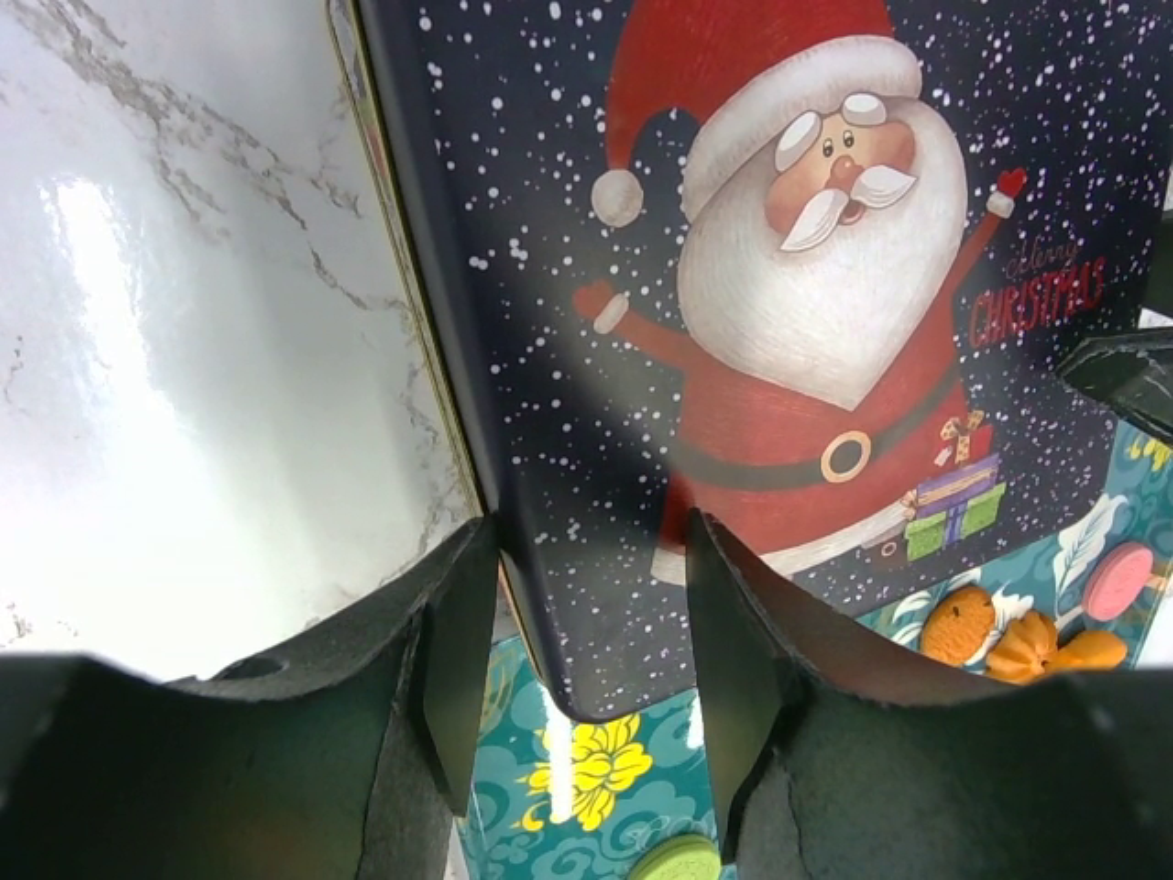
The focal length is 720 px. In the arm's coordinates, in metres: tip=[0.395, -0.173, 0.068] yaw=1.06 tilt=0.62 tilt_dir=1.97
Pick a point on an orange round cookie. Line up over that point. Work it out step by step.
Orange round cookie: pixel (959, 624)
Going straight down, the gripper lands at: (589, 533)
Offset right in the picture ≈ 0.197 m
Offset up in the picture ≈ -0.120 m
Picture right, in the arm's axes = (cos(yaw), sin(yaw)) = (cos(1.06), sin(1.06)) = (0.489, 0.872)
Picture up, in the arm's axes = (-sin(yaw), cos(yaw)) = (-0.872, 0.489)
Move = offset right · picture right + offset up · picture up = 0.197 · (0.489, 0.872) + (-0.120) · (-0.872, 0.489) = (0.201, 0.113) m
Target = tip + move = (0.395, -0.173) + (0.201, 0.113) = (0.596, -0.060) m
Length of the move = √(0.201² + 0.113²) = 0.231 m
Lined up before the move (within 0.02 m)? 0.231 ≥ 0.02, so no
